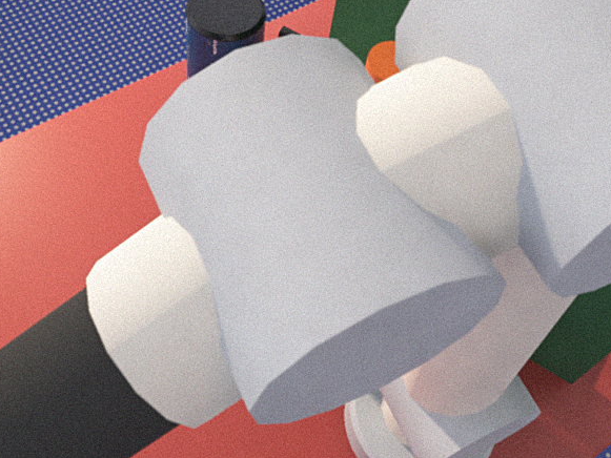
depth at the spot at (x=449, y=308) - 9 inches
the spot at (x=407, y=415) depth from viewpoint - 21 inches
distance from the spot at (x=362, y=415) to the spot at (x=449, y=308) - 15 inches
the spot at (x=104, y=57) or the spot at (x=324, y=389) in front - The spot at (x=324, y=389)
the spot at (x=362, y=415) distance from viewpoint - 24 inches
the spot at (x=499, y=424) vs the spot at (x=257, y=357) farther - The spot at (x=499, y=424)
